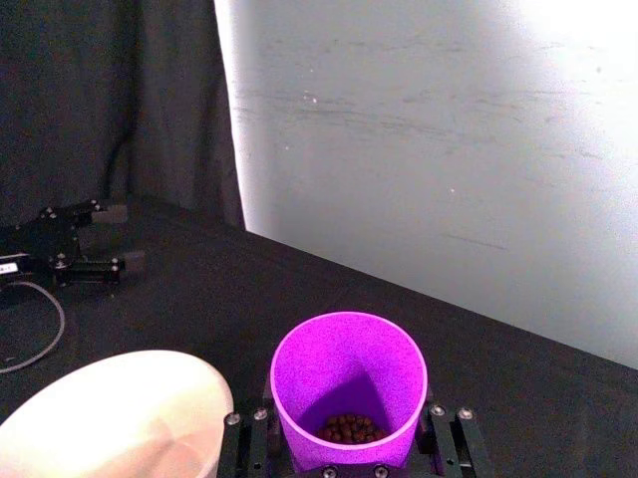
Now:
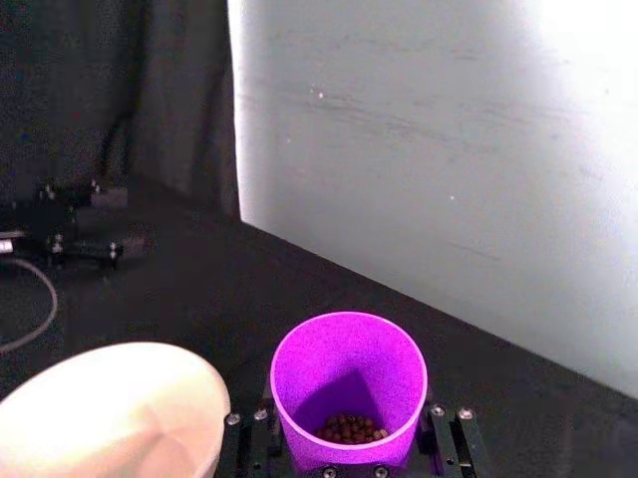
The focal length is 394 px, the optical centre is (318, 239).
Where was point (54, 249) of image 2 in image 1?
[57, 267]
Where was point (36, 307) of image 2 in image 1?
[45, 326]
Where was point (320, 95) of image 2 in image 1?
[314, 100]
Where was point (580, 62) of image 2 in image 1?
[568, 44]
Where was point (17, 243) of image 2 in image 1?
[21, 264]
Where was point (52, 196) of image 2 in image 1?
[53, 216]
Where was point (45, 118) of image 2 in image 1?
[46, 144]
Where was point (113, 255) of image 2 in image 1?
[115, 269]
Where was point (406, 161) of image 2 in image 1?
[403, 158]
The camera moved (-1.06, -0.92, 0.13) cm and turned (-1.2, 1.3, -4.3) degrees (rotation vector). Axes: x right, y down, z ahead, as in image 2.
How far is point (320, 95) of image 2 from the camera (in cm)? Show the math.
Match in image 1: (314, 100)
Lens distortion: small
With the camera's turn undone = (314, 100) rotated by (1.2, -1.3, 4.3) degrees = (316, 90)
Shift in y = 90 - 95 = -5 px, too small to triangulate
Depth ≈ 83.6 cm
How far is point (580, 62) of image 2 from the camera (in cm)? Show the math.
Match in image 1: (568, 44)
Lens distortion: small
With the camera's turn undone = (568, 44) rotated by (1.2, -1.3, 4.3) degrees = (572, 56)
Shift in x = 572 - 580 = -8 px, too small to triangulate
Depth ≈ 54.9 cm
